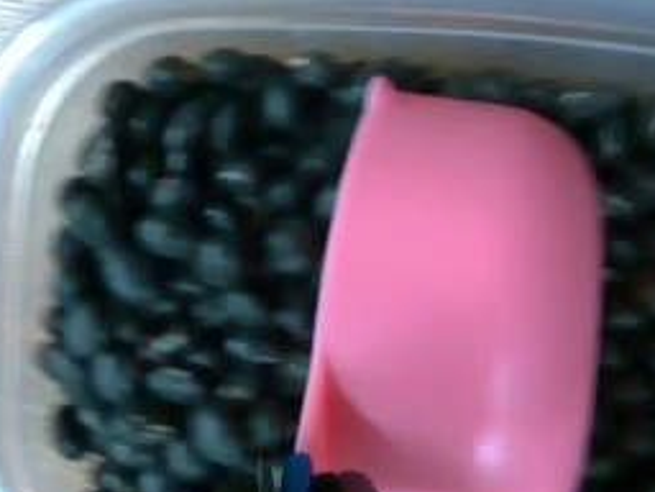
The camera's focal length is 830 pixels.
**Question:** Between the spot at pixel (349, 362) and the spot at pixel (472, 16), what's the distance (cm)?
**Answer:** Approximately 9.2 centimeters

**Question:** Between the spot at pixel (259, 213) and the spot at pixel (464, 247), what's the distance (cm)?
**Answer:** Approximately 4.4 centimeters

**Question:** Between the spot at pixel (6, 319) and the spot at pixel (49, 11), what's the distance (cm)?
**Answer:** Approximately 8.1 centimeters

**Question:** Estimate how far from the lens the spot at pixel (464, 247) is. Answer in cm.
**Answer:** Approximately 12.7 centimeters

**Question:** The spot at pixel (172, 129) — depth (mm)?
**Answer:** Approximately 159 millimeters

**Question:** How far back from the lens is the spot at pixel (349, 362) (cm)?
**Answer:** Approximately 12.5 centimeters

